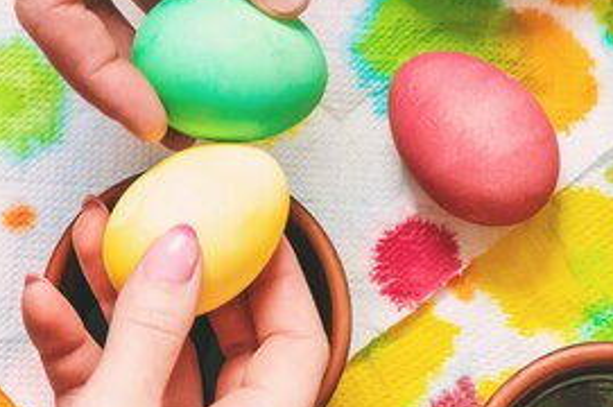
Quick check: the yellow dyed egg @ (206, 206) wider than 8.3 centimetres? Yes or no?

no

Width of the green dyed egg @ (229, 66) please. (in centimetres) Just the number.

4.0

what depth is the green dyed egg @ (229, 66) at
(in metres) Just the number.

0.680

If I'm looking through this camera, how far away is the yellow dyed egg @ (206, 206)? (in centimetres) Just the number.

67.3

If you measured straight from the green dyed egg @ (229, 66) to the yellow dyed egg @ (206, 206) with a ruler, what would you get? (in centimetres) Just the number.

4.0

